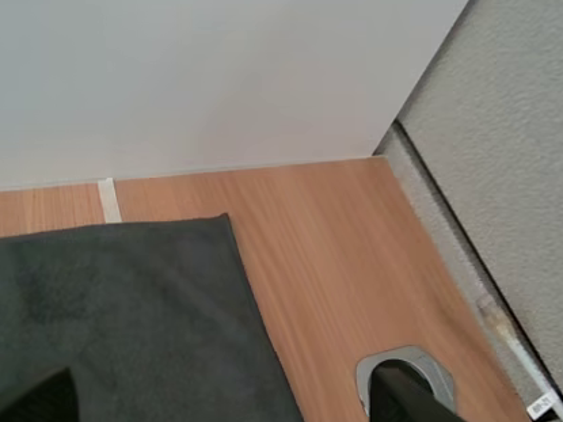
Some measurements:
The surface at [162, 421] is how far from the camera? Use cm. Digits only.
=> 31
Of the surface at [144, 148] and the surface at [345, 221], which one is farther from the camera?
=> surface at [345, 221]
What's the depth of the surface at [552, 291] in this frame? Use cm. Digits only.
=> 41
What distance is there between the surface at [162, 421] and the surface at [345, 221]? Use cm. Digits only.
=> 22
